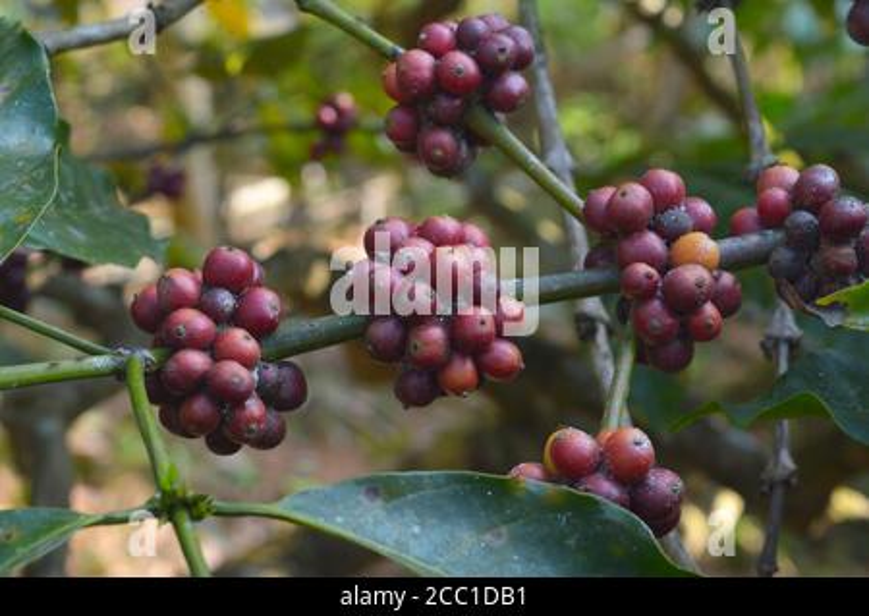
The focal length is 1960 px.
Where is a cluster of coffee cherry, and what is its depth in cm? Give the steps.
Position in the image: (219, 354)
Edge pixels: (196, 271), (244, 445)
Apparent size = sqrt((244 - 196)**2 + (445 - 271)**2) = 180 px
Real size ~ 4.6 cm
Distance from the camera = focal length * real size / apparent size = 1960 * 4.6 / 180 = 50.1 cm
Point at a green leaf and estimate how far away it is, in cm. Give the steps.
Position in the image: (483, 526)
Edge pixels: (282, 503), (684, 572)
Apparent size = sqrt((684 - 282)**2 + (572 - 503)**2) = 408 px
Real size ~ 9.9 cm
Distance from the camera = focal length * real size / apparent size = 1960 * 9.9 / 408 = 47.6 cm
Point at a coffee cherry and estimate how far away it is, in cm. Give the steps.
Position in the image: (628, 454)
Edge pixels: (624, 427), (632, 483)
Apparent size = sqrt((632 - 624)**2 + (483 - 427)**2) = 57 px
Real size ~ 1.4 cm
Distance from the camera = focal length * real size / apparent size = 1960 * 1.4 / 57 = 48.1 cm
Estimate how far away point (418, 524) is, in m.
0.478
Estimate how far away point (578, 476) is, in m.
0.483
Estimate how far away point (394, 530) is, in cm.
47.7
